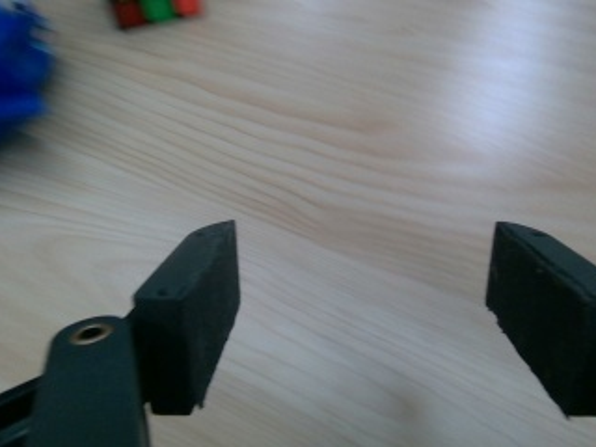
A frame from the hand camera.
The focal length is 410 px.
[request] How far would I have to move to get from pixel (257,382) to pixel (587,25) in a straight line?
A) 3.7 inches B) 6.9 inches C) 23.9 inches D) 12.8 inches
[reply] D
[request] the depth at pixel (393,365)?
A) 5.4 inches B) 2.5 inches
[reply] A
[request] Which one is less deep in the scene, pixel (513,302) or pixel (587,25)?
A) pixel (513,302) B) pixel (587,25)
[reply] A
[request] What's the camera depth reading for pixel (222,81)?
A) 9.2 inches B) 14.5 inches C) 22.9 inches D) 5.8 inches
[reply] A
[request] Depth to pixel (257,382), please.
A) 1.2 inches B) 2.5 inches C) 5.4 inches D) 11.3 inches
[reply] C
